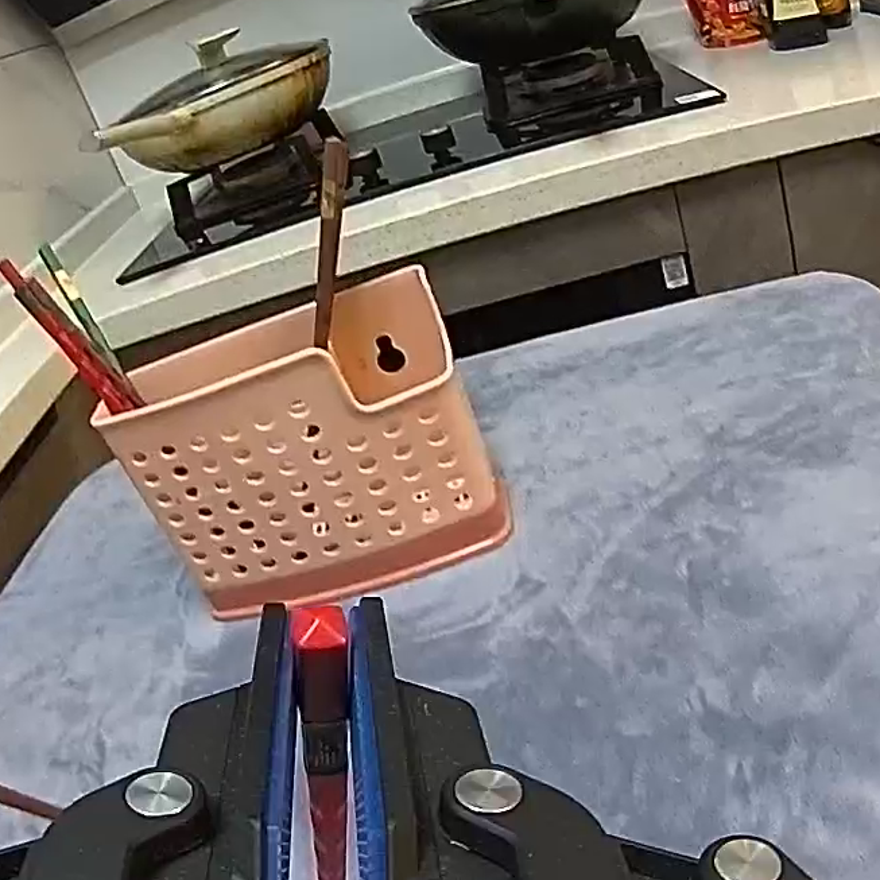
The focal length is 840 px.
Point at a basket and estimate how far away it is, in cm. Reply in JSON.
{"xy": [294, 470], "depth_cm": 42.6}
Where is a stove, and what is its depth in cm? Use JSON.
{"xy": [578, 93], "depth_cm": 95.1}
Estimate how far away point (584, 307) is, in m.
0.849
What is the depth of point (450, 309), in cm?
87.3
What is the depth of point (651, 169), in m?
0.749
